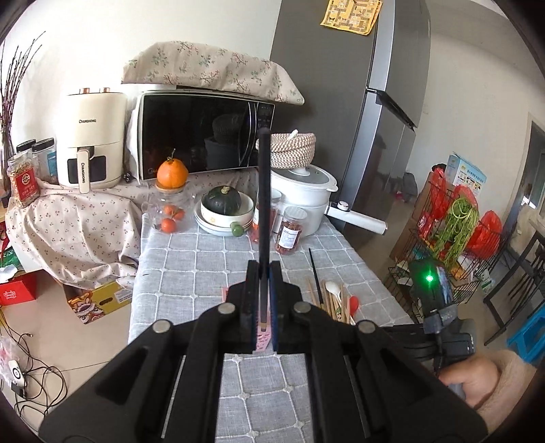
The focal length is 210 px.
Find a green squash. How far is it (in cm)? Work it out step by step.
Pixel: (224, 200)
Edges: (203, 195), (241, 203)
Apparent span = sqrt((241 - 203)^2 + (203 - 195)^2) = 39 px
True span ≈ 10.6 cm
Distance from the camera = focal length * true span / apparent span = 210 * 10.6 / 39 = 57.1 cm
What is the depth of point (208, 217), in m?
0.538
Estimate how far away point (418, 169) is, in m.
2.166
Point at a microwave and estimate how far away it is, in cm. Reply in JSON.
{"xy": [208, 130], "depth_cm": 57.7}
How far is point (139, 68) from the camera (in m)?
0.317
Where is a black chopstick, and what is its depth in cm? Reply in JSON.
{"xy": [320, 299], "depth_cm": 43.0}
